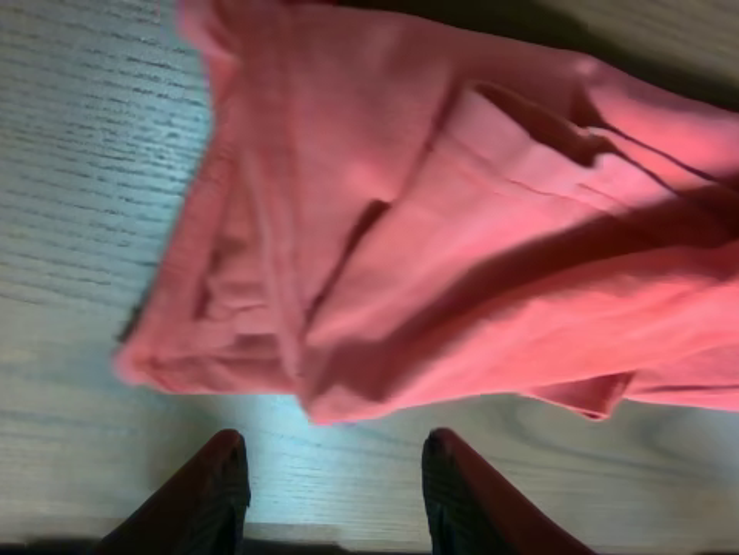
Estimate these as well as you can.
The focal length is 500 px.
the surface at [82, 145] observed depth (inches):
6
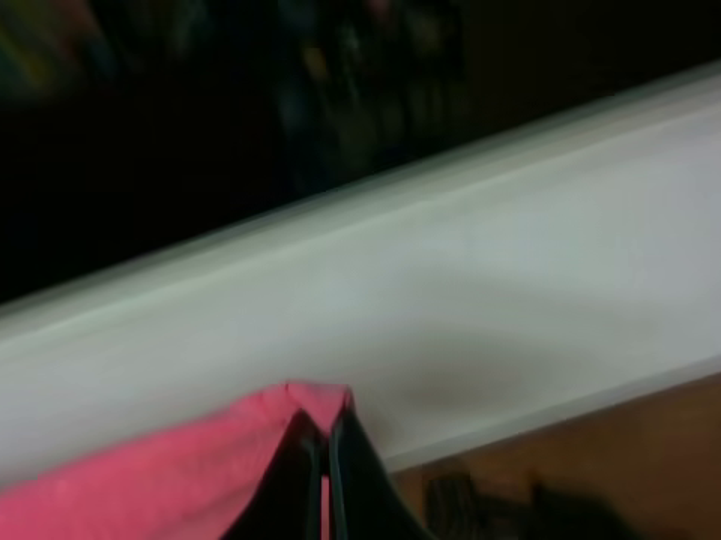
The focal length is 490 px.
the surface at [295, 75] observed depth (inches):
18
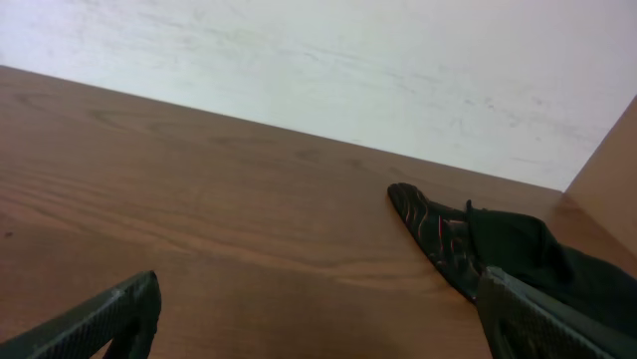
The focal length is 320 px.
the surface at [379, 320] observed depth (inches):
12
